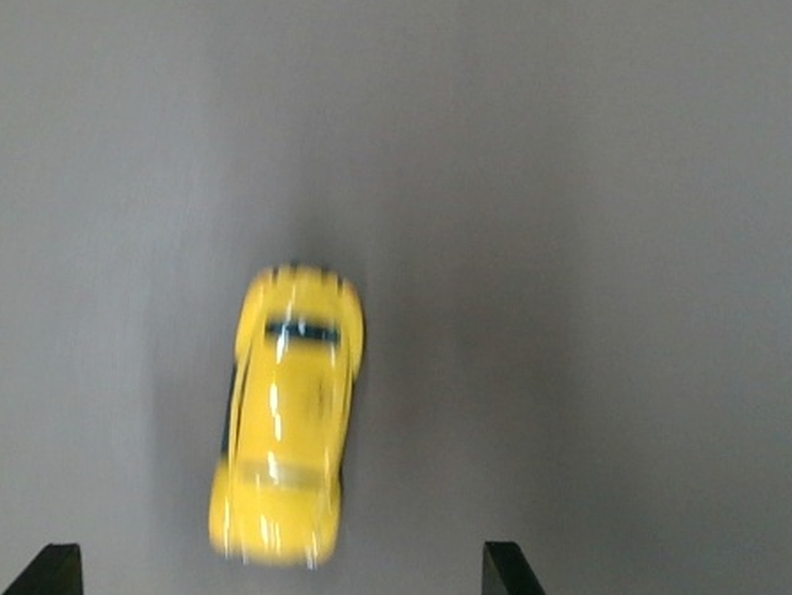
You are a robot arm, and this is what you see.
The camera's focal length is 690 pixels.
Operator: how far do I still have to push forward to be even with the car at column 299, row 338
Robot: 0.068 m.
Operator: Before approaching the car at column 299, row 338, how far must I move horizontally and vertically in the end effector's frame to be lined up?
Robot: Right 0.001 m; up 0.043 m.
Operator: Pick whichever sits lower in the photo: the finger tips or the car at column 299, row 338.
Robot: The finger tips.
